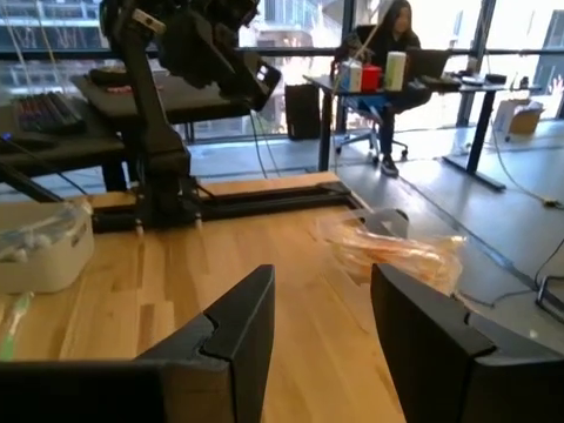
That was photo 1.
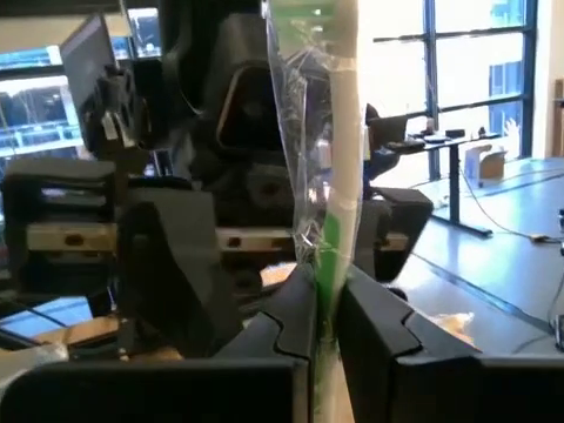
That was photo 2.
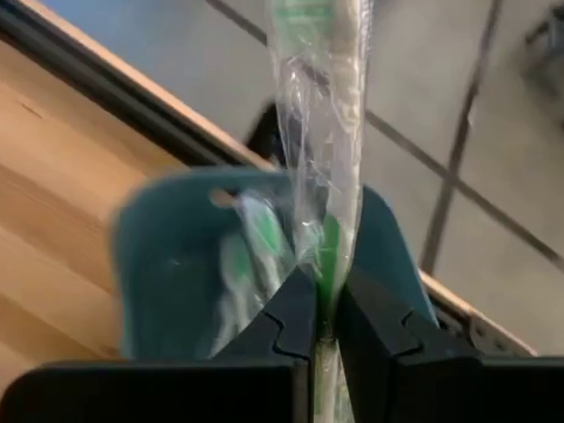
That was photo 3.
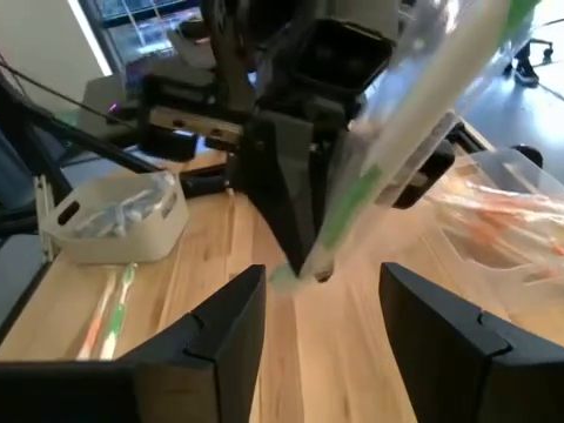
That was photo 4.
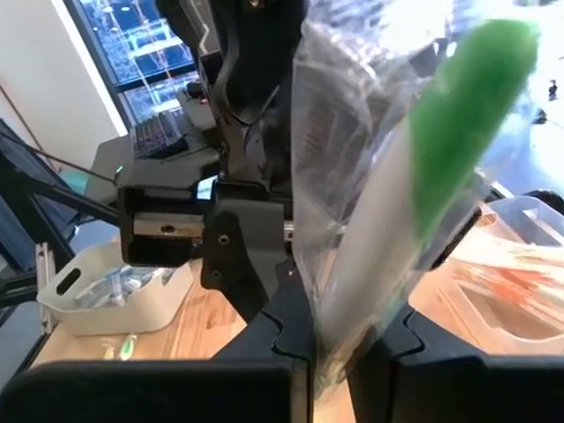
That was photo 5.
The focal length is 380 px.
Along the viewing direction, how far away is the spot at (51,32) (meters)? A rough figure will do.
3.1 metres or so.
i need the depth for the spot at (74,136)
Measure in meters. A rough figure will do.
Depth: 3.4 metres.
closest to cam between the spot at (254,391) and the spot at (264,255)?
Looks like the spot at (254,391).
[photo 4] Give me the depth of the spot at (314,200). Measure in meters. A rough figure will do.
It's about 0.2 metres away.
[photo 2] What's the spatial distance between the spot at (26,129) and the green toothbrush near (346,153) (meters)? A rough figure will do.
3.8 metres
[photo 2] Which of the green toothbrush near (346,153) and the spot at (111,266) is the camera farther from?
I think the spot at (111,266).
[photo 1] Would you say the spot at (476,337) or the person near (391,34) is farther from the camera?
The person near (391,34), I'd say.
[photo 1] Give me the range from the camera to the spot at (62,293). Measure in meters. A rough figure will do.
0.6 metres from the camera.
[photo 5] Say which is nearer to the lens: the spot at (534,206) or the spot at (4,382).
Pretty sure it's the spot at (534,206).
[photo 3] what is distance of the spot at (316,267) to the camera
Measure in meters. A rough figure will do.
I'd estimate 0.1 metres.
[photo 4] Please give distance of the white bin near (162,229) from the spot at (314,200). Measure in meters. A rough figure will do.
Roughly 0.4 metres.
